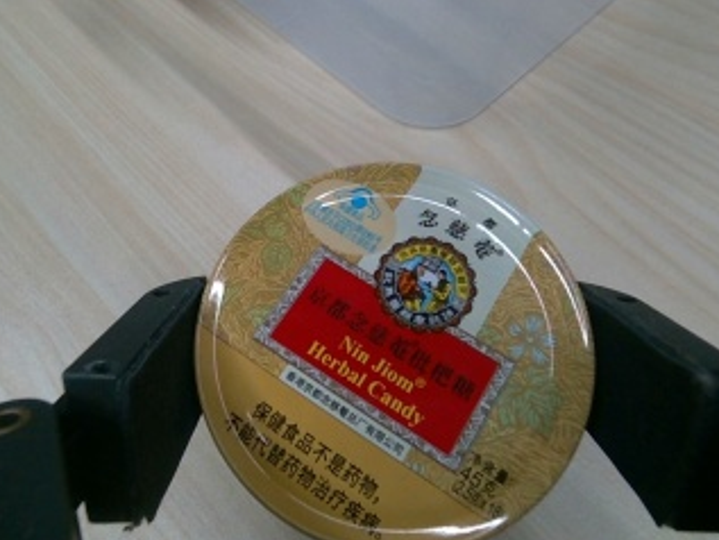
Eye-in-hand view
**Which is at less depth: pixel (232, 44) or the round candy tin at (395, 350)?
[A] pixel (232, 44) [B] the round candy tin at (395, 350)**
[B] the round candy tin at (395, 350)

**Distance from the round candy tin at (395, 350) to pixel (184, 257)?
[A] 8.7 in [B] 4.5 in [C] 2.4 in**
[B] 4.5 in

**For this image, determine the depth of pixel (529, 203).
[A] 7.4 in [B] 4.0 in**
[A] 7.4 in

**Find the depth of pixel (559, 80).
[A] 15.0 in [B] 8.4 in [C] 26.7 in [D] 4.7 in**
[B] 8.4 in

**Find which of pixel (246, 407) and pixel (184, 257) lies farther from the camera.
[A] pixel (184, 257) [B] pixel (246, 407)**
[A] pixel (184, 257)

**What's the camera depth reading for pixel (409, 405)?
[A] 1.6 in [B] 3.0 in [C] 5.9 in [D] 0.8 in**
[B] 3.0 in

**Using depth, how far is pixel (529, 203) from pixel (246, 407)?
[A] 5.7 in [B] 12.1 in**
[A] 5.7 in

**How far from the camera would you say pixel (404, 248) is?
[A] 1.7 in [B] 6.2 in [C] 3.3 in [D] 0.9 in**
[C] 3.3 in

